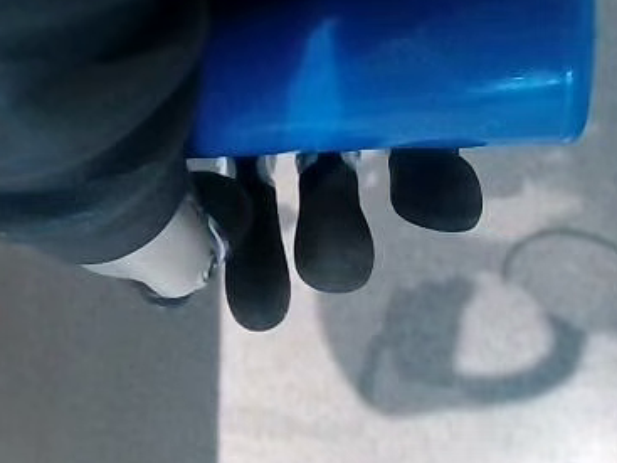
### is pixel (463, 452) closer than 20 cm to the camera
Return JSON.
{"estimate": false}

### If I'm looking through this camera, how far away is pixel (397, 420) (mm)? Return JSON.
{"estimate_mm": 337}

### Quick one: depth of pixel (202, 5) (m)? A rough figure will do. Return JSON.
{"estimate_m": 0.07}

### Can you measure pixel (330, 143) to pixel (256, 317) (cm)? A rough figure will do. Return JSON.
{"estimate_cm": 5}

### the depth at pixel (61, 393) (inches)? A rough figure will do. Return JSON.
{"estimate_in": 17}

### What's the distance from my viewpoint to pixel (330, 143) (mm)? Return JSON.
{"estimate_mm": 97}

